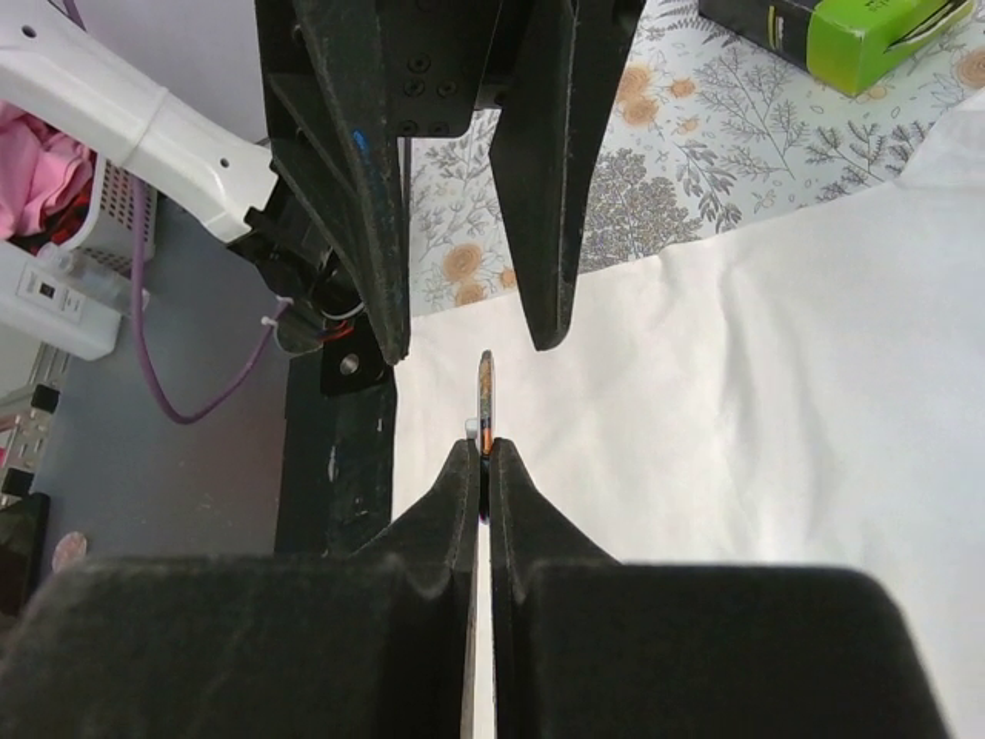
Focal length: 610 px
What about the green carton box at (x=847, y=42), within 70 cm of the jaw tips? True or false? -> true
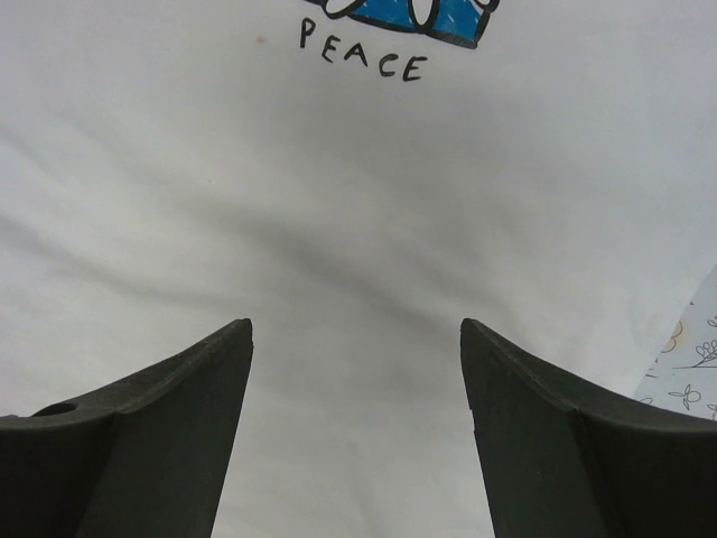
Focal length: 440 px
What about the white short-sleeved T-shirt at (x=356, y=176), within 3.5 cm of the jaw tips? True or false? -> false
